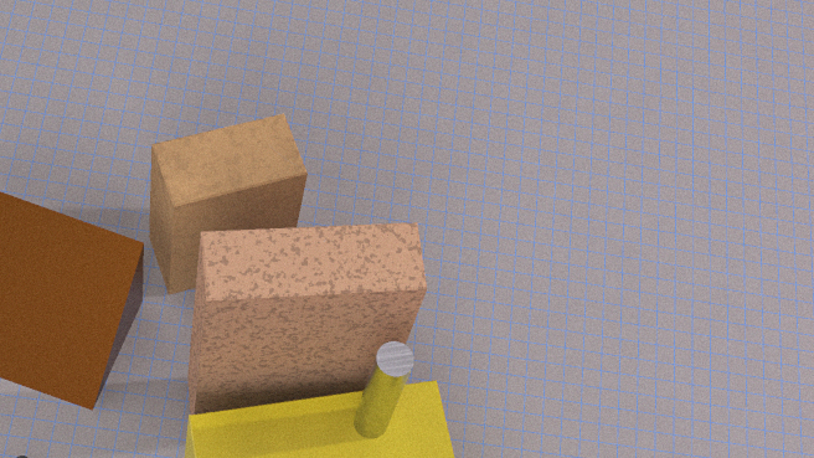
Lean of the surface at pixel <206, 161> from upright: 90°
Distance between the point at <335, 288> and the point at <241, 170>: 97mm
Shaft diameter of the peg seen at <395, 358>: 13mm
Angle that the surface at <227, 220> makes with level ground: 90°
